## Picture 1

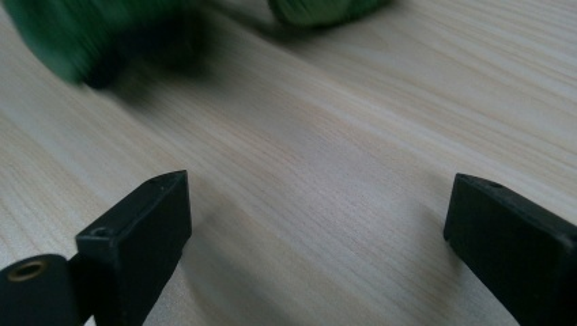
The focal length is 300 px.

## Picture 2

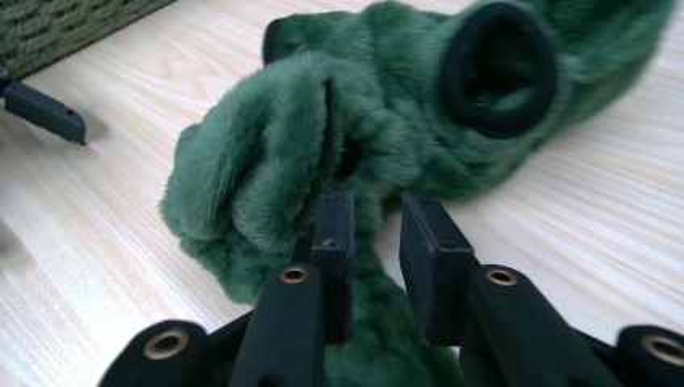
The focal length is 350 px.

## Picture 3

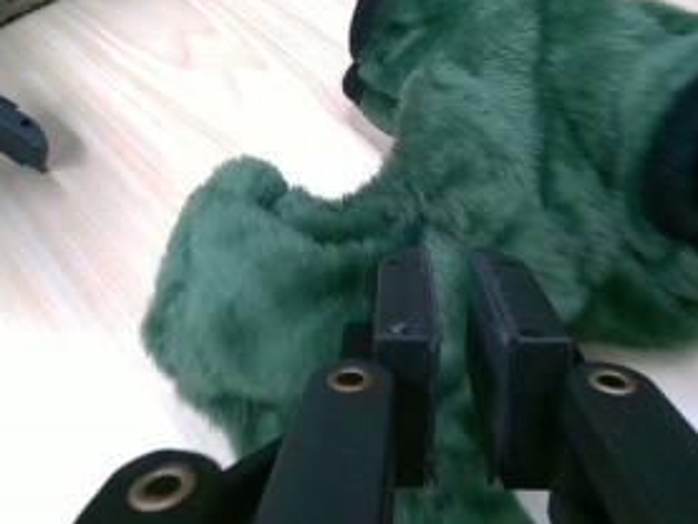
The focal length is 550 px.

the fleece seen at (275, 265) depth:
5 in
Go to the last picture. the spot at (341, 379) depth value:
3 in
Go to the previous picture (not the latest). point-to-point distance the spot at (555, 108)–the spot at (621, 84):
2 in
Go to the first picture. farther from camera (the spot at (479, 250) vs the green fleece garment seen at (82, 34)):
the green fleece garment seen at (82, 34)
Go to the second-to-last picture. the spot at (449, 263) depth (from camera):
3 in
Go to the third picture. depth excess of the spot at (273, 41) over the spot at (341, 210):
5 in
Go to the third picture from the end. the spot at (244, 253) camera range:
4 in
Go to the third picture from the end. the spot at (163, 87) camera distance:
5 in
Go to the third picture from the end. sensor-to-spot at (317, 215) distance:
4 in
